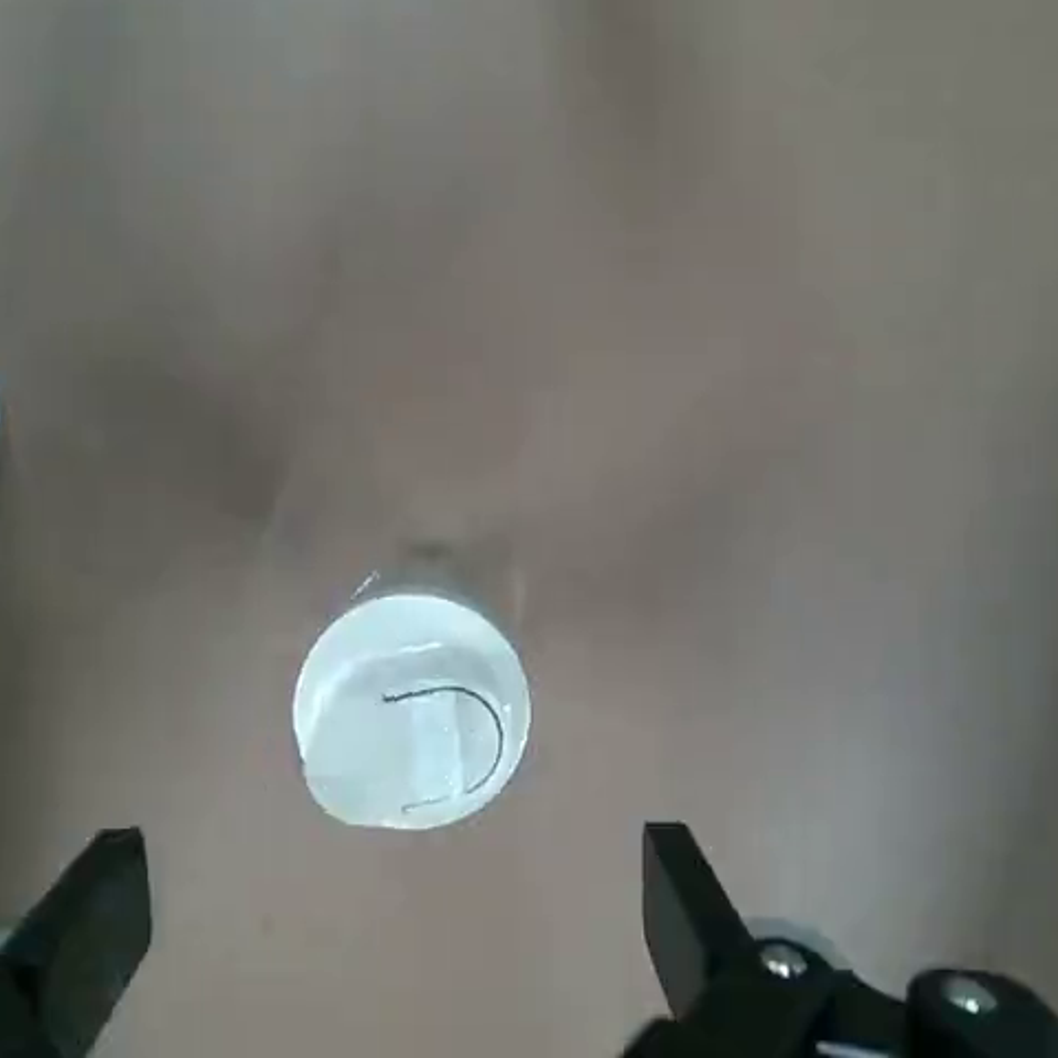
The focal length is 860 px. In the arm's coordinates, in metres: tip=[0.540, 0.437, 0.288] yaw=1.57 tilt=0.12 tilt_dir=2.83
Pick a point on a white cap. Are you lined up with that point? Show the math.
White cap: pixel (406, 732)
Spot straight below the gripper: (406, 790)
Offset right in the picture ≈ 0.000 m
Offset up in the picture ≈ 0.013 m
Picture right, in the arm's axes = (cos(yaw), sin(yaw)) = (cos(1.57), sin(1.57)) = (0.001, 1.000)
Picture up, in the arm's axes = (-sin(yaw), cos(yaw)) = (-1.000, 0.001)
Move = offset right × picture right + offset up × picture up = 0.000 × (0.001, 1.000) + 0.013 × (-1.000, 0.001) = (-0.013, 0.000) m
New position = tip + move = (0.540, 0.437) + (-0.013, 0.000) = (0.527, 0.437) m
Distance to move = √((-0.013)² + 0.000²) = 0.013 m
Lined up (within 0.02 m)? 0.013 < 0.02, so yes
